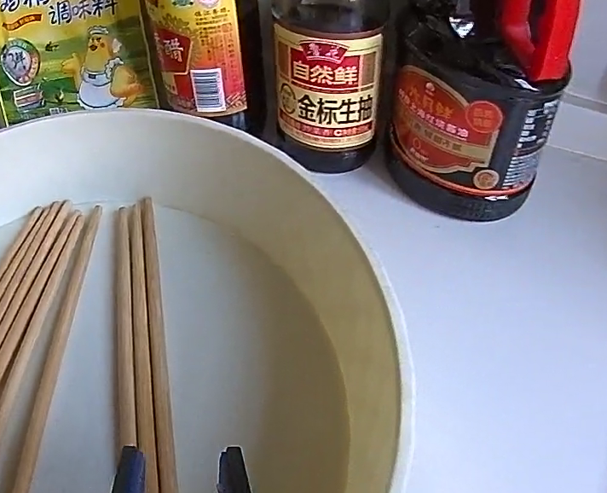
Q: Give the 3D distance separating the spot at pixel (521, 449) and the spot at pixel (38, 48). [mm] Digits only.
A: 381
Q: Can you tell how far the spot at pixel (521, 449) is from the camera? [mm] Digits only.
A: 222
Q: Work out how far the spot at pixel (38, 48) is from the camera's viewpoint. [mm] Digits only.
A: 319
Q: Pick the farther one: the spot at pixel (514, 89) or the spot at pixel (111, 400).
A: spot at pixel (514, 89)
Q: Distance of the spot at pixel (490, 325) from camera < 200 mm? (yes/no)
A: No
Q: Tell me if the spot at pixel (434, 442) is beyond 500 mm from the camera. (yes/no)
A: No
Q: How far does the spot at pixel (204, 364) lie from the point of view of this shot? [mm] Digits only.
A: 216
